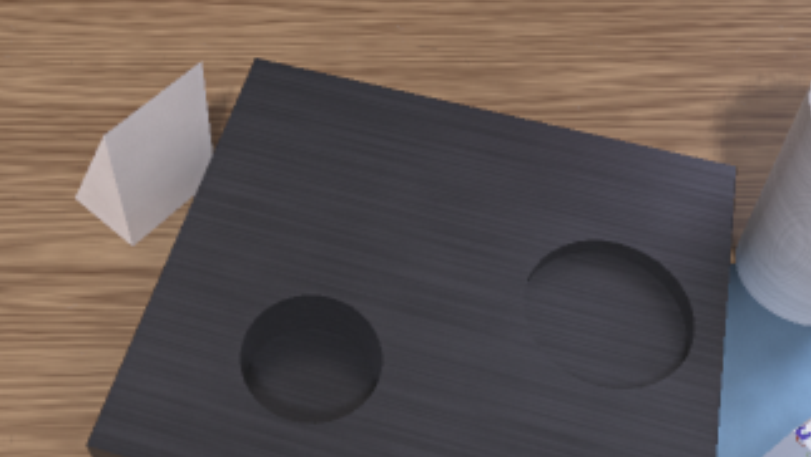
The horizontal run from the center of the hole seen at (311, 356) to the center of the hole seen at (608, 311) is 0.10 metres.
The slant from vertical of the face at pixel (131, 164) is 0 deg.
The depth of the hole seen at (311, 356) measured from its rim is 0.02 metres.
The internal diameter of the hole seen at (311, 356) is 0.04 metres.
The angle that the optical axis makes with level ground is 56 deg.
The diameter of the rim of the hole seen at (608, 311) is 0.05 metres.
